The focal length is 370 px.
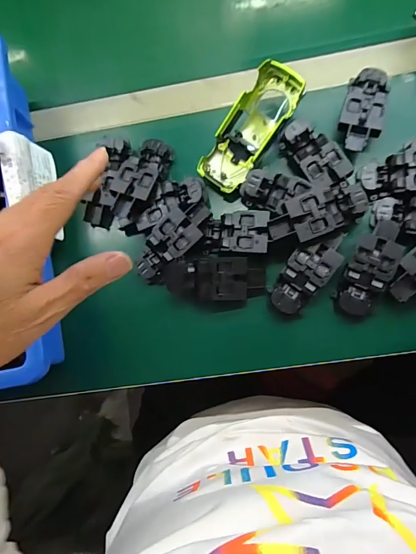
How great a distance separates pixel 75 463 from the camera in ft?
3.394

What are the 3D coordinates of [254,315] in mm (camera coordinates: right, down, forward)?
(50, 42, 391)

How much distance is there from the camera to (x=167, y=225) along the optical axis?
1.284 feet

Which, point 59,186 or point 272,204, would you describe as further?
point 272,204

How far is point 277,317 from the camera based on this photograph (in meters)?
0.385

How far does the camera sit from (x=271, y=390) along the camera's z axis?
0.741 meters

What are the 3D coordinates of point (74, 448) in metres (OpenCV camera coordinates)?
(-0.384, 0.498, 1.044)

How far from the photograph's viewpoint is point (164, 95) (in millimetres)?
455

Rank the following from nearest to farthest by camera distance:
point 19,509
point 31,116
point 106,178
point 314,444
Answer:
point 314,444
point 106,178
point 31,116
point 19,509

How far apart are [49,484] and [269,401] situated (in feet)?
2.825

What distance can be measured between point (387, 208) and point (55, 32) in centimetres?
49.7

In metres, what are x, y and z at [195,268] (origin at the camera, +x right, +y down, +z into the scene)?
(-0.013, -0.008, 0.379)

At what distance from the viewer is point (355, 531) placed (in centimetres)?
18.3

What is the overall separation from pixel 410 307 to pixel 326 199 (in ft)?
0.455

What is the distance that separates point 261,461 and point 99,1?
60.9 centimetres

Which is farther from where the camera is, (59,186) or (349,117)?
(349,117)

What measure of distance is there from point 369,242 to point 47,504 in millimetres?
1081

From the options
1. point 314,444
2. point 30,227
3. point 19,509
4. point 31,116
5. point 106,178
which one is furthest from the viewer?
point 19,509

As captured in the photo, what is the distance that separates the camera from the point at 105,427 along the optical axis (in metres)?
1.077

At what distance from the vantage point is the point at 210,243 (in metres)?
0.387

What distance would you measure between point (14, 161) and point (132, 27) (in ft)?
1.017

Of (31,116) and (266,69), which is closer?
(266,69)

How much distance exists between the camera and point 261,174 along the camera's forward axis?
390 mm
